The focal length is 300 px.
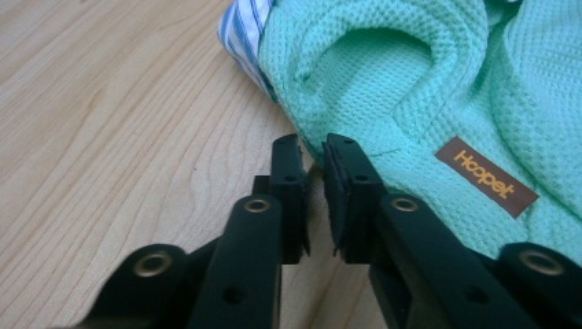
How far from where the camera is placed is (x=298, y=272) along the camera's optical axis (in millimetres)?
101

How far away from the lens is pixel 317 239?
0.105 metres

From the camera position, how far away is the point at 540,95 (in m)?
0.094

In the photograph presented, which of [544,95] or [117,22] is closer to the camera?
[544,95]

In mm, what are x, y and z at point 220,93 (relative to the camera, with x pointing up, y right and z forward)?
(32, -32, 136)

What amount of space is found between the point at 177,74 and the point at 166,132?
32mm

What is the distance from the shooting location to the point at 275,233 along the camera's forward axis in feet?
0.211

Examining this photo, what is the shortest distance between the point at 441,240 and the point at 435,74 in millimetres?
64

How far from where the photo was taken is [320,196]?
9.9 cm

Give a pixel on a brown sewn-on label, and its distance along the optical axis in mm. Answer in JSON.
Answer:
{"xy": [487, 177], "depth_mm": 90}

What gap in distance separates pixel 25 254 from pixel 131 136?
0.196 ft

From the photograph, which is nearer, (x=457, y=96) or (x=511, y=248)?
(x=511, y=248)

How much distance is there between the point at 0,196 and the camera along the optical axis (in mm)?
127

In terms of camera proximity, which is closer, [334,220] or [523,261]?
[523,261]

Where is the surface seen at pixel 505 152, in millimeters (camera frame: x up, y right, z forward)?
(4, 68, 94)

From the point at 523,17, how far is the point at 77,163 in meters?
0.196

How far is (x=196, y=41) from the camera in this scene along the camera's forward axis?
15.0 centimetres

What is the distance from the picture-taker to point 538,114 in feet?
0.297
